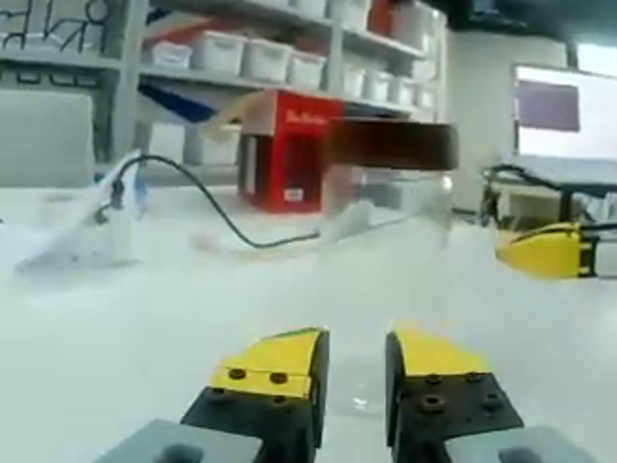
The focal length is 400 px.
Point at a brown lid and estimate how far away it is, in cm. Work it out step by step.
Pixel: (356, 142)
Edges: (324, 139), (455, 148)
Apparent size = sqrt((455 - 324)^2 + (148 - 139)^2) = 131 px
Physical size ≈ 7.1 cm
Depth = focal length * physical size / apparent size = 400 * 7.1 / 131 = 21.7 cm
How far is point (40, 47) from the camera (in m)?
1.927
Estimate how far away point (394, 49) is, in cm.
324.7
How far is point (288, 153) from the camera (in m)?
0.846
